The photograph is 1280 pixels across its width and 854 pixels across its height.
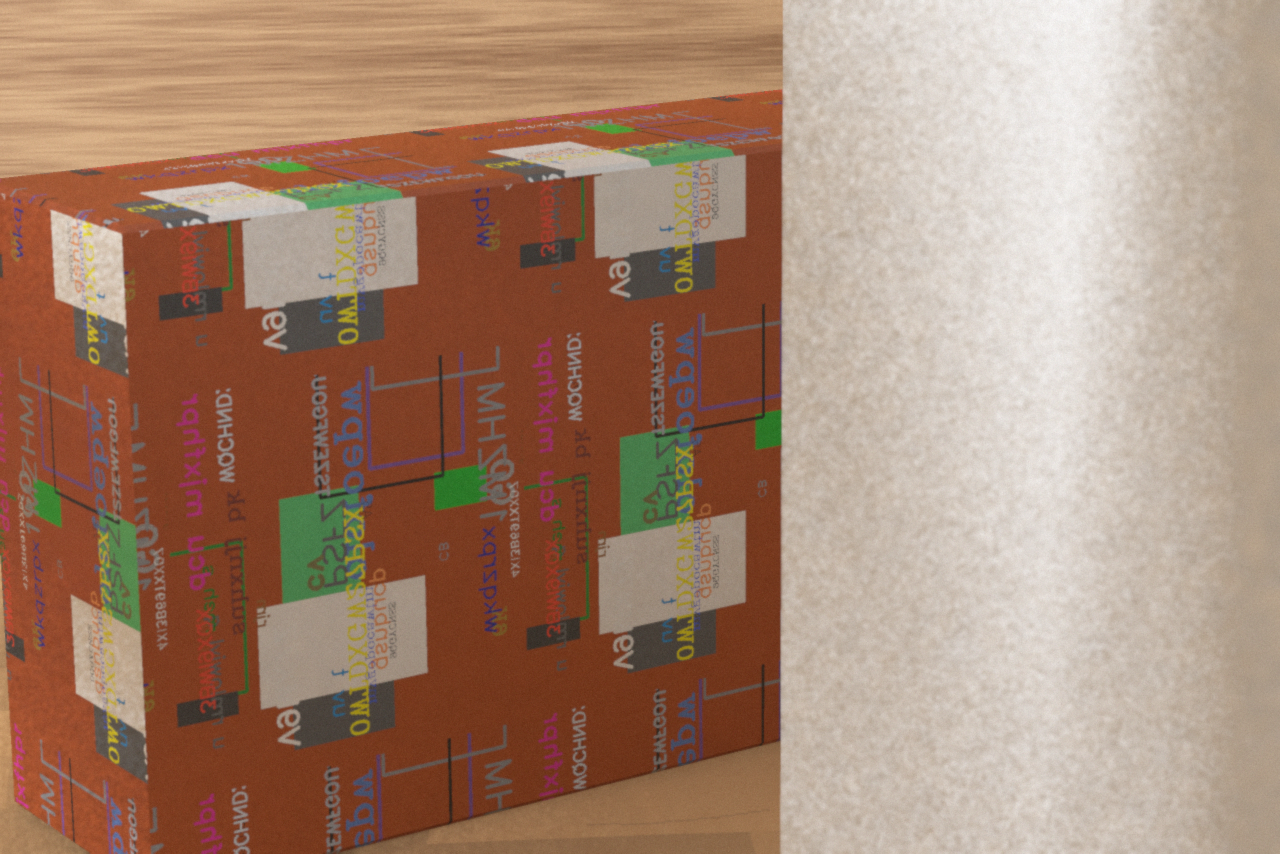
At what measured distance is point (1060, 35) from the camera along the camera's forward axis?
0.241 meters

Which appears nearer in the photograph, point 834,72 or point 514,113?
point 834,72

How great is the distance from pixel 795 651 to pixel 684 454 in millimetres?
170

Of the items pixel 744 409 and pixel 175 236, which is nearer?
pixel 175 236

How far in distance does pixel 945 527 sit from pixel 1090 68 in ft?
0.132

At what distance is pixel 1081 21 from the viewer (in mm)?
239

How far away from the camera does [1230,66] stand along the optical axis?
0.750 feet

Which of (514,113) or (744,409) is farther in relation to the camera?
(514,113)

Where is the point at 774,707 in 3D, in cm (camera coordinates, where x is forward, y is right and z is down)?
(46.2, 1.9, 4.0)

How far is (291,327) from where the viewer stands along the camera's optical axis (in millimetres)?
404

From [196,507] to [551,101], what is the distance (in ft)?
1.123

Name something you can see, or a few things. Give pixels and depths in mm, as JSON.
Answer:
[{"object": "box", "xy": [391, 475], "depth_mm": 417}]

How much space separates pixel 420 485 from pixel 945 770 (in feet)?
0.547

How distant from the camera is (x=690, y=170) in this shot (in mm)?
435

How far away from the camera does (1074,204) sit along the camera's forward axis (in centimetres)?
24.2

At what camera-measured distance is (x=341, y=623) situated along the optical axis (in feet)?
1.369

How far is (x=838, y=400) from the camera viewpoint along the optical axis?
266 mm

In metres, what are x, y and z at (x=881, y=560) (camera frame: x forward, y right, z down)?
(0.265, 0.020, 0.011)
